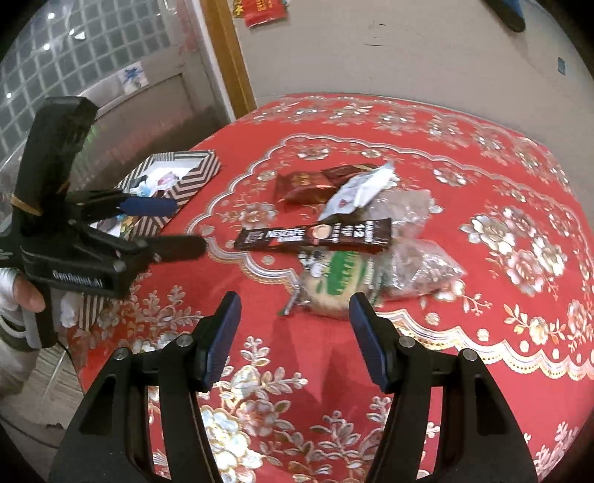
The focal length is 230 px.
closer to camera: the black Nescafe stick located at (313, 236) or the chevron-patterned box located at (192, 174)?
The black Nescafe stick

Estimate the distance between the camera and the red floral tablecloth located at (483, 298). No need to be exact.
14 cm

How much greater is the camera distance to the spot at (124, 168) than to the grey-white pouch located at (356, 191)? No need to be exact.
31 cm

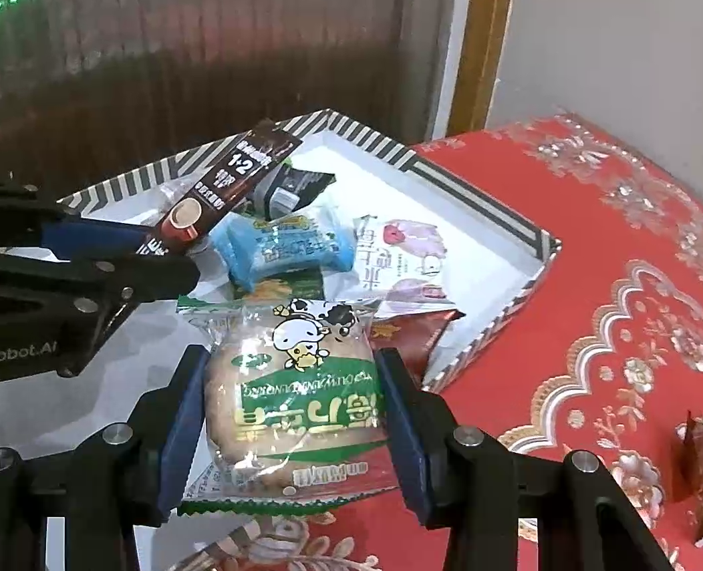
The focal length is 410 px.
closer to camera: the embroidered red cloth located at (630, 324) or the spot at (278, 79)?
The embroidered red cloth located at (630, 324)

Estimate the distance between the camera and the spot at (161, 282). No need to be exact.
14 cm

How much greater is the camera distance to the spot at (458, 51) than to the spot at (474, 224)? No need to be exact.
32 cm

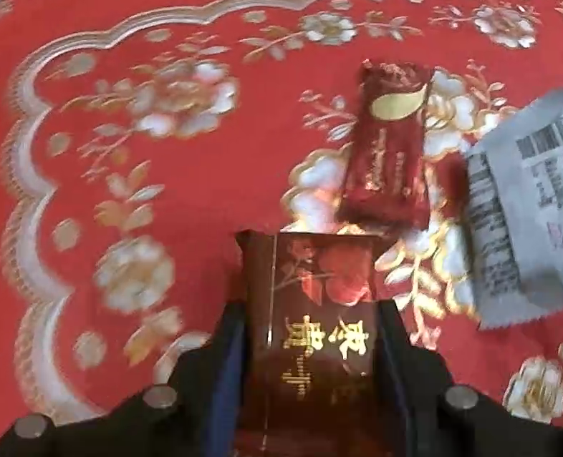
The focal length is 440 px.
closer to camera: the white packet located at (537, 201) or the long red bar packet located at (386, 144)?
The white packet

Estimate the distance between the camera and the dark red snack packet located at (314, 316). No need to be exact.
11 cm

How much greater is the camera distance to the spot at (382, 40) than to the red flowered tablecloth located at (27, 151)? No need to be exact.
4 cm

